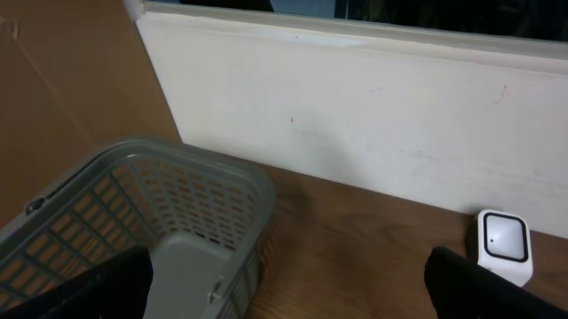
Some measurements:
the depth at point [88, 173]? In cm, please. 42.9 centimetres
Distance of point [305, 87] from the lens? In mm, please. 583 millimetres
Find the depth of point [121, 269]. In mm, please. 80 millimetres
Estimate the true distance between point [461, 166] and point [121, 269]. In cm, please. 64.3 centimetres
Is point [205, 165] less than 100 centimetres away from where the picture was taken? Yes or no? yes
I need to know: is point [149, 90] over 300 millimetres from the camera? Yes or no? yes
